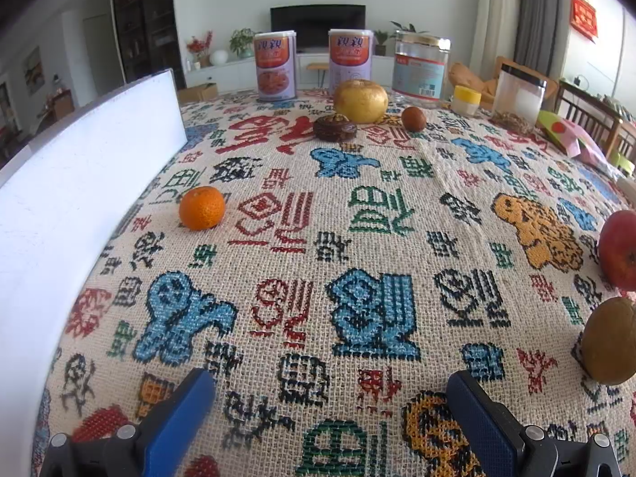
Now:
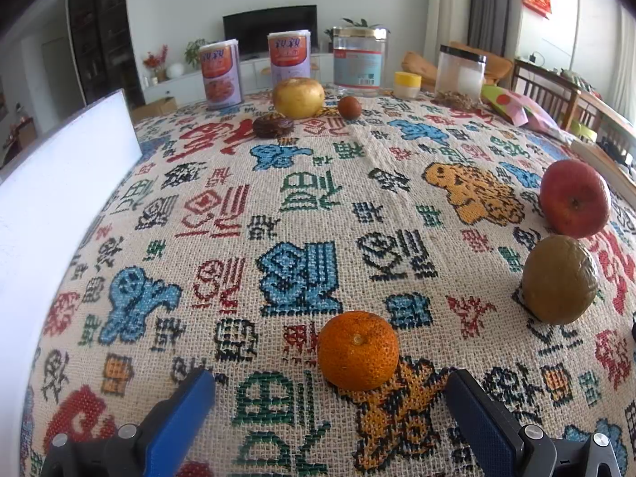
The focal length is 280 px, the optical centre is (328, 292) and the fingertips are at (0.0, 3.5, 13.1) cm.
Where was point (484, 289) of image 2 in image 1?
[549, 342]
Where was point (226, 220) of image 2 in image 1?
[288, 232]
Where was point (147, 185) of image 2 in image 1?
[193, 176]
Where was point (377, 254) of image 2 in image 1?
[454, 295]
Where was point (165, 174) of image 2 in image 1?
[214, 166]
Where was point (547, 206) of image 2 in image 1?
[605, 256]
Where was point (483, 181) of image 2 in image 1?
[546, 219]
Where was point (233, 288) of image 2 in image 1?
[300, 318]
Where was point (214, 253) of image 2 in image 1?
[275, 271]
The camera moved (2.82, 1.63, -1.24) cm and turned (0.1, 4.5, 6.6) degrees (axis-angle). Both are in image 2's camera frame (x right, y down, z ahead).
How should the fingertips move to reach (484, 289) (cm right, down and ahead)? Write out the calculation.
In image 1: (549, 342)
Lens distortion: too large to triangulate
Depth ≈ 14.0 cm
Right of the camera ≈ 8.8 cm
Down from the camera ≈ -0.2 cm
Offset = (right, down, depth) − fingertips = (8.8, -0.2, 14.0) − (0.0, 3.5, 13.1) = (8.8, -3.7, 0.9) cm
If I closed now, would that point be between the fingertips? no
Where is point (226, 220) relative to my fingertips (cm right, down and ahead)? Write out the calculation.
In image 1: (288, 232)
Lens distortion: too large to triangulate
Depth ≈ 17.7 cm
Right of the camera ≈ -6.9 cm
Down from the camera ≈ -4.9 cm
Offset = (right, down, depth) − fingertips = (-6.9, -4.9, 17.7) − (0.0, 3.5, 13.1) = (-6.9, -8.4, 4.6) cm
If I closed now, would that point be between the fingertips? no
